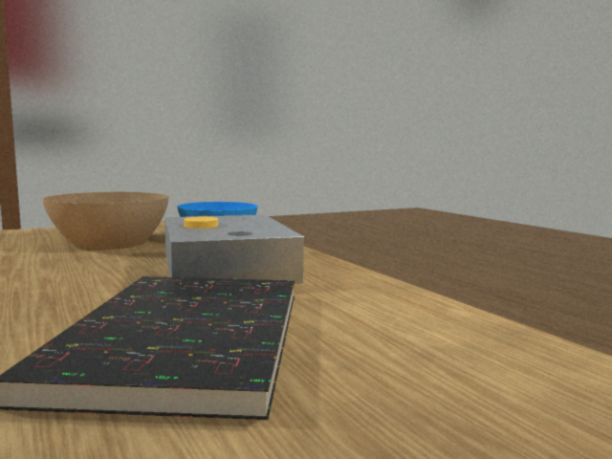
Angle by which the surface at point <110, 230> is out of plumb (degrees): 31
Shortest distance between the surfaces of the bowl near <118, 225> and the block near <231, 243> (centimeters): 4.7
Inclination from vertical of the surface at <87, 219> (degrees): 21
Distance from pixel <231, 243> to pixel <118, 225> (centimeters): 23.8
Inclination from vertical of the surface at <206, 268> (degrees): 0
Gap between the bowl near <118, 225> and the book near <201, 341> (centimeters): 20.0
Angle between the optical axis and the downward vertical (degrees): 81
